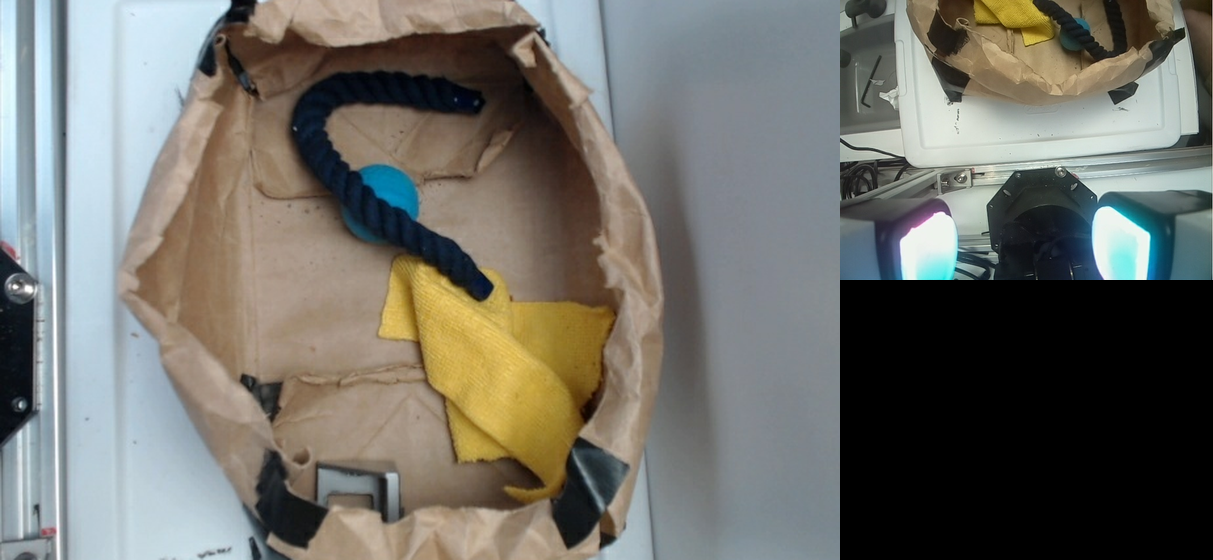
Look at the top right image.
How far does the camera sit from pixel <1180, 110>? roughly 267 mm
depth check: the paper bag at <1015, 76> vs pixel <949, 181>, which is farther pixel <949, 181>
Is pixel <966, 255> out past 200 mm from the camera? yes
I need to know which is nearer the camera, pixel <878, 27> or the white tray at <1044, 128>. the white tray at <1044, 128>
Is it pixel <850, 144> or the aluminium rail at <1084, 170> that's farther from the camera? pixel <850, 144>
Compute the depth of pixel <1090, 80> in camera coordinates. roughly 154 mm
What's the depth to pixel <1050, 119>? roughly 282 mm
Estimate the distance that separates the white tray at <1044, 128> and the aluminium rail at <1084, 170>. roughly 84 mm
